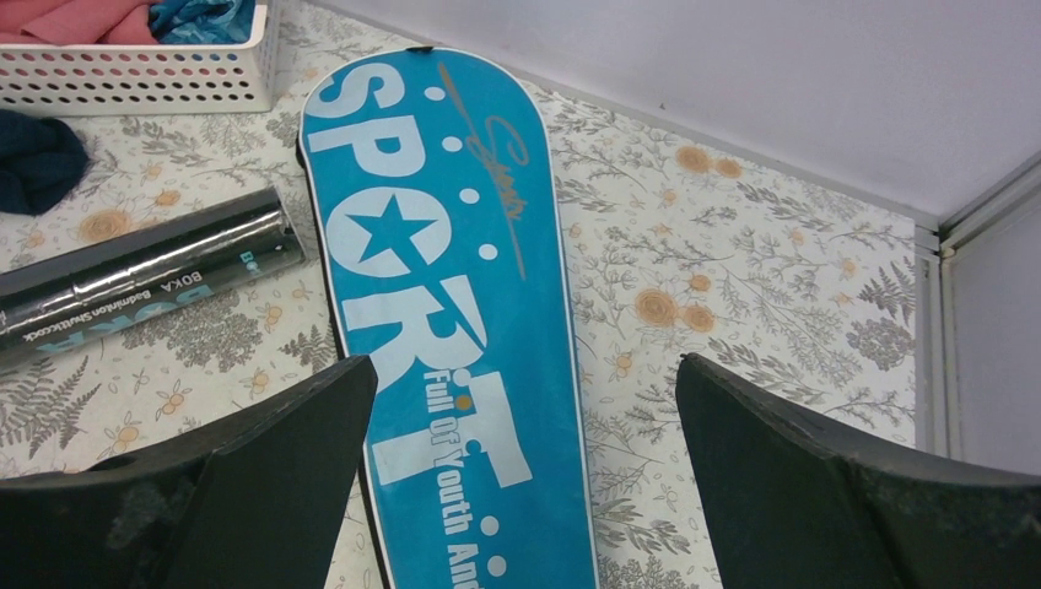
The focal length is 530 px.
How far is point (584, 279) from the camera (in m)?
0.495
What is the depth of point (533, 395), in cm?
40.2
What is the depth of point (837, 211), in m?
0.575
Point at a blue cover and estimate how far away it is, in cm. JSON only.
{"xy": [424, 147], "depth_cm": 50.3}
